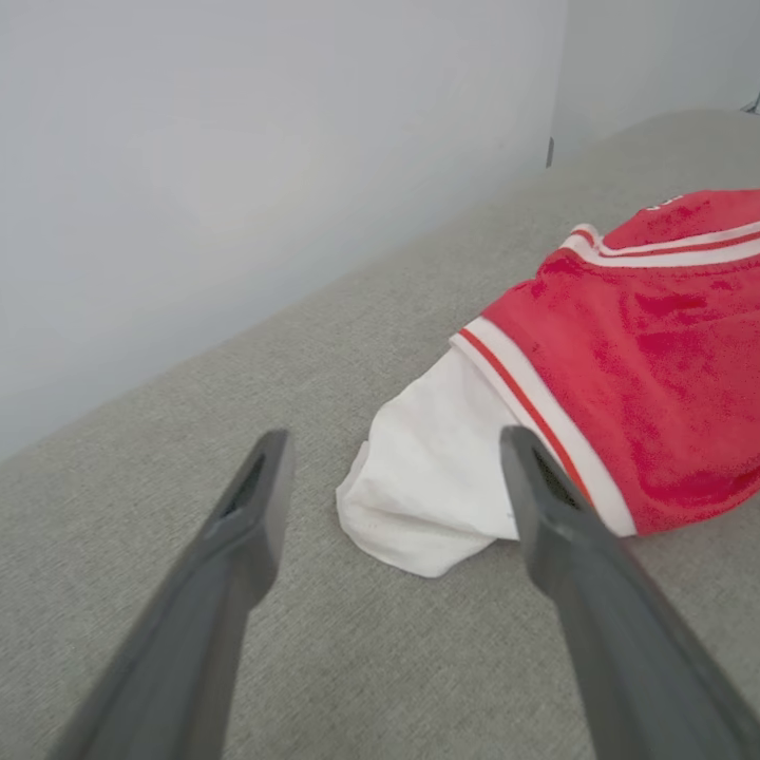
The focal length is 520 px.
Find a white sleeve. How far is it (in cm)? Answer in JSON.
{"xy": [423, 502], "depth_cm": 20.2}
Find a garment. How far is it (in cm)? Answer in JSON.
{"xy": [704, 352], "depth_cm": 21.1}
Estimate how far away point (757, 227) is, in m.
0.25
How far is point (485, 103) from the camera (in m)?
0.55
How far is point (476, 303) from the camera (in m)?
0.34
